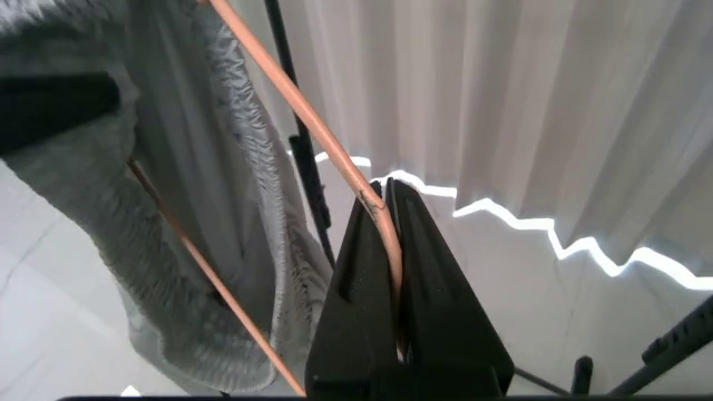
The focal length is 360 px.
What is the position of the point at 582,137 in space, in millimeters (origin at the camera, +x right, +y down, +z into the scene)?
(682, -193, 1074)

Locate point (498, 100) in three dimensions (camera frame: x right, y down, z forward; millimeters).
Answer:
(457, -322, 1144)

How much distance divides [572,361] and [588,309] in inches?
7.62

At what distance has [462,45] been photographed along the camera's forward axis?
1.08m

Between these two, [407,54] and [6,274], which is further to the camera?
[6,274]

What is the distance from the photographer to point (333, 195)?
1.60 meters

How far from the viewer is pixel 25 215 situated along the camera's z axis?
6.153 feet

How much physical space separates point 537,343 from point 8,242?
2389 mm

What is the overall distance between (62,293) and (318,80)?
1.39 m

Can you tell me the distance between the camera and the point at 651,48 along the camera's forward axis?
83.6cm

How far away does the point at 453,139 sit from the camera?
132.5 cm

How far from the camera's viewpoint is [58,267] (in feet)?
5.18

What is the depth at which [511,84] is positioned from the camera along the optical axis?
108.6 cm

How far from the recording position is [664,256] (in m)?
1.19

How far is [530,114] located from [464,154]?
0.28m

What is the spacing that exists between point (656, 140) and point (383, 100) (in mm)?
844

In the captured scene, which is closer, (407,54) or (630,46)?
(630,46)

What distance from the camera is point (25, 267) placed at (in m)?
1.60

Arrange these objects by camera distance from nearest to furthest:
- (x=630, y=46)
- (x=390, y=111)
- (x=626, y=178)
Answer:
(x=630, y=46) → (x=626, y=178) → (x=390, y=111)

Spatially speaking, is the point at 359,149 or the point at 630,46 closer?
the point at 630,46

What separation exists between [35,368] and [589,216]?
199.6 centimetres

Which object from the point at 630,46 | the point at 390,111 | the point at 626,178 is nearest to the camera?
the point at 630,46

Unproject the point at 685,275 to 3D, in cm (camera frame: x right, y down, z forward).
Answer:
(107.9, 24.3, 115.9)
